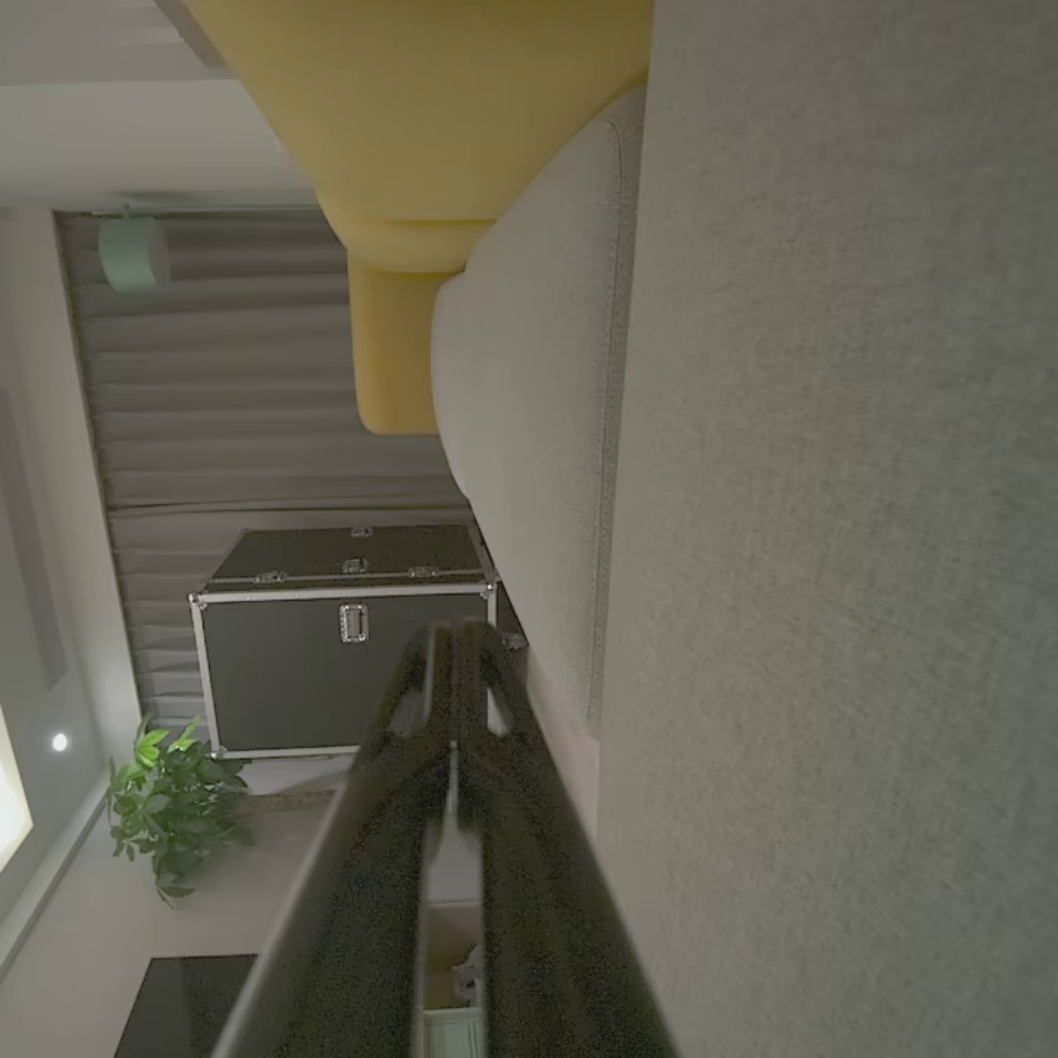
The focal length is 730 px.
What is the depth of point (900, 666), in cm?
16.2
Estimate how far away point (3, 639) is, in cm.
329.1
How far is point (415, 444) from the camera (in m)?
3.669
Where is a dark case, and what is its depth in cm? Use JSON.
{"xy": [344, 663], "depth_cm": 285.9}
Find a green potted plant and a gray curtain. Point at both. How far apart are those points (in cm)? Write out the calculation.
Green potted plant: at (168, 800), depth ≈ 331.8 cm
Gray curtain: at (241, 397), depth ≈ 357.5 cm
Difference in the image plane ≈ 193.5 cm
Depth difference = 357.5 − 331.8 = 25.7 cm
Distance = √(difference in the image plane² + depth difference²) = √(193.5² + 25.7²) = 195.2 cm
